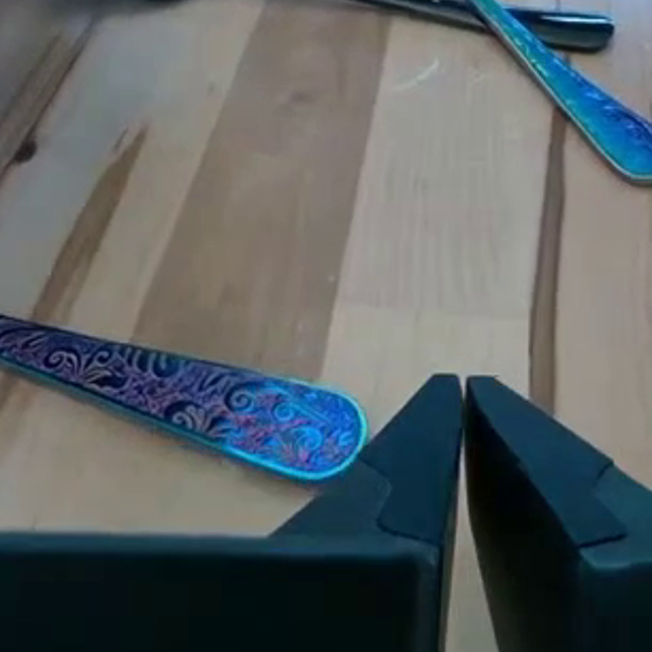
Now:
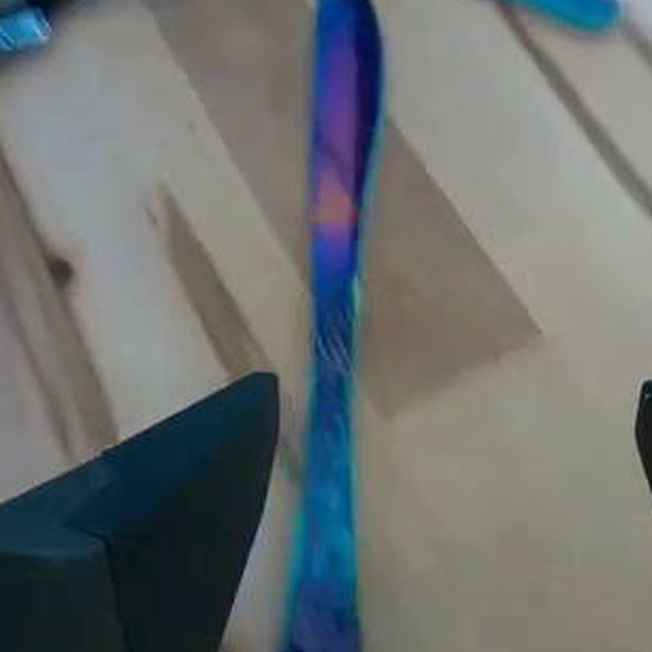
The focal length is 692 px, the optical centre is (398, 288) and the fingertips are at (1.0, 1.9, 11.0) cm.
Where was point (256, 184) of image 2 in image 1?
[209, 158]
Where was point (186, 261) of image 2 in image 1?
[106, 183]
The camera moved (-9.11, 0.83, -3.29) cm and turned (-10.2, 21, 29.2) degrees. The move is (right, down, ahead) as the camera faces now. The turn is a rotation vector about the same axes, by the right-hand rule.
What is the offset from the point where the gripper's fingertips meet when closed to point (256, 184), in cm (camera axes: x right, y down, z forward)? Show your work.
Same point in image 1: (209, 158)
Lens distortion: small
Corrected for the turn = (209, 158) rotated by (10.2, -21, -29.2) degrees = (-205, 201)
Parallax in x = -205 - 256 = -461 px
Pixels from centre = -205 - 398 = -603 px
Depth = (focal length * move right - pixels from centre * move ahead) / parallax = (692 * (-9.11) - (-603) * (-3.29)) / (-461) = (-6304.12 - 1983.87) / (-461) = -8287.99 / (-461) = 18.0 cm
Right of the camera = (x - centre x) * depth / focal length = (256 - 398) * 18.0 / 692 = -3.7 cm
Down from the camera = (y - centre y) * depth / focal length = (184 - 288) * 18.0 / 692 = -2.7 cm
Offset = (right, down, depth) - fingertips = (-3.7, -2.7, 18.0) - (1.0, 1.9, 11.0) = (-4.7, -4.6, 7.0) cm
Would the fingertips close on that exact spot? no
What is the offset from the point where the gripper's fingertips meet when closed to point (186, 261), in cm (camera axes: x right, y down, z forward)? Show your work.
Same point in image 1: (106, 183)
Lens distortion: small
Corrected for the turn = (106, 183) rotated by (10.2, -21, -29.2) degrees = (-329, 295)
Parallax in x = -329 - 186 = -515 px
Pixels from centre = -329 - 398 = -727 px
Depth = (focal length * move right - pixels from centre * move ahead) / parallax = (692 * (-9.11) - (-727) * (-3.29)) / (-515) = (-6304.12 - 2391.83) / (-515) = -8695.95 / (-515) = 16.9 cm
Right of the camera = (x - centre x) * depth / focal length = (186 - 398) * 16.9 / 692 = -5.2 cm
Down from the camera = (y - centre y) * depth / focal length = (261 - 288) * 16.9 / 692 = -0.7 cm
Offset = (right, down, depth) - fingertips = (-5.2, -0.7, 16.9) - (1.0, 1.9, 11.0) = (-6.2, -2.6, 5.9) cm
Would the fingertips close on that exact spot? no
